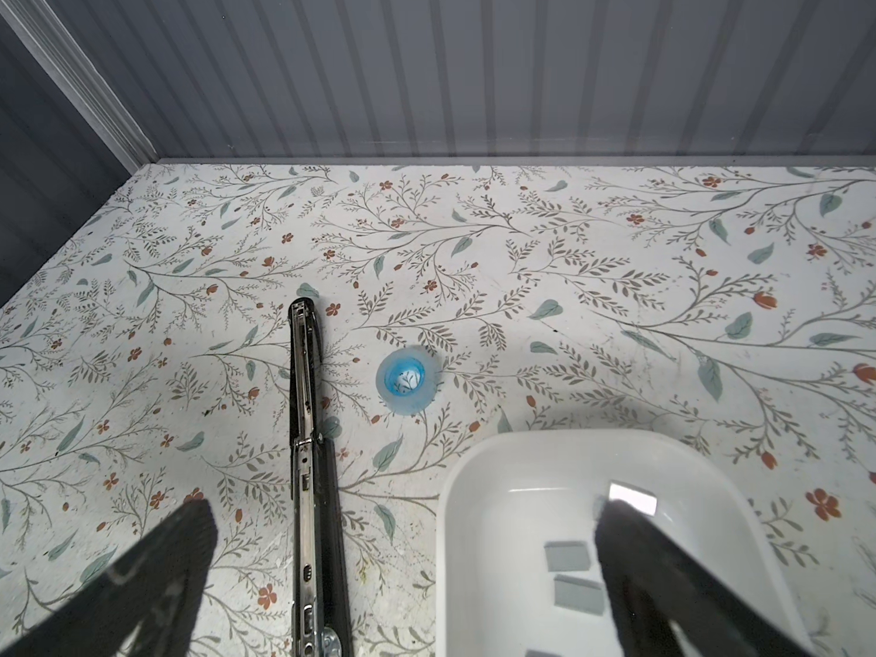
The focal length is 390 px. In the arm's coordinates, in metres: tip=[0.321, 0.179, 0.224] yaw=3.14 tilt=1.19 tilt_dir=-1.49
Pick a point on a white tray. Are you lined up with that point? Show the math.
White tray: pixel (522, 489)
Where the gripper would land if lowered straight down: (464, 602)
Gap right in the picture ≈ 0.045 m
Gap up in the picture ≈ 0.061 m
Picture right, in the arm's axes = (cos(yaw), sin(yaw)) = (cos(3.14), sin(3.14)) = (-1.000, 0.002)
Picture up, in the arm's axes = (-sin(yaw), cos(yaw)) = (-0.002, -1.000)
Move = gap right × picture right + gap up × picture up = 0.045 × (-1.000, 0.002) + 0.061 × (-0.002, -1.000) = (-0.045, -0.061) m
Goal = tip + move = (0.321, 0.179) + (-0.045, -0.061) = (0.276, 0.118) m
Length of the move = √((-0.045)² + (-0.061)²) = 0.076 m
Lined up (within 0.02 m)? 0.076 ≥ 0.02, so no
